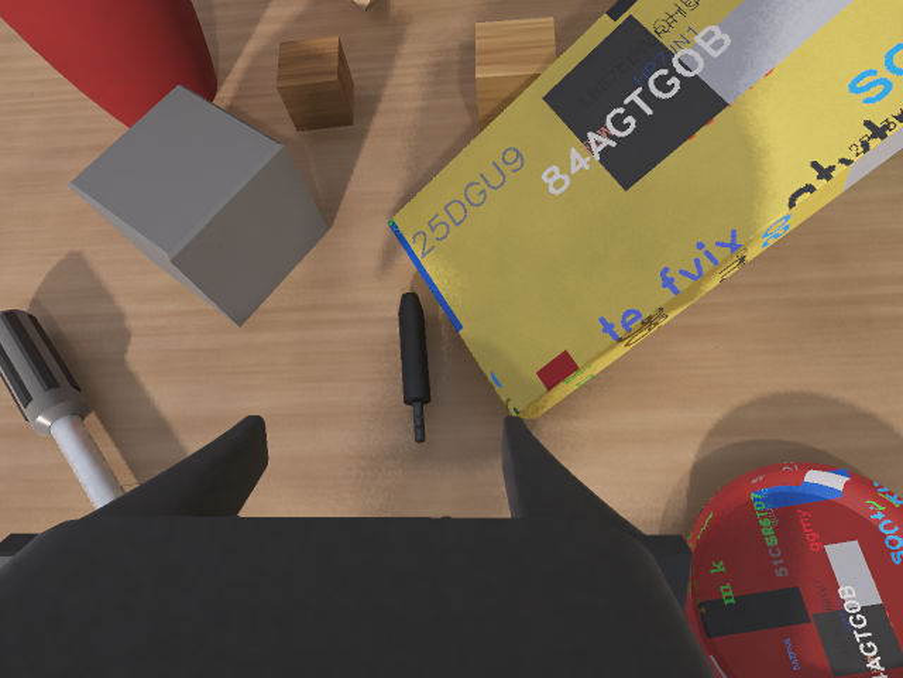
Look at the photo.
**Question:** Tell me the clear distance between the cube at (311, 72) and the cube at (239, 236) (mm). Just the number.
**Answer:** 31

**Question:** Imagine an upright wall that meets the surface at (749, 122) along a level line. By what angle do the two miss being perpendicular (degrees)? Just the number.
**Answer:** 26

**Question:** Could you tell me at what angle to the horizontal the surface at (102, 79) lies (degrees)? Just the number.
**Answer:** 83

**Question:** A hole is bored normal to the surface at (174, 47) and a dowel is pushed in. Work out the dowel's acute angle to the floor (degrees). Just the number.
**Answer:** 7

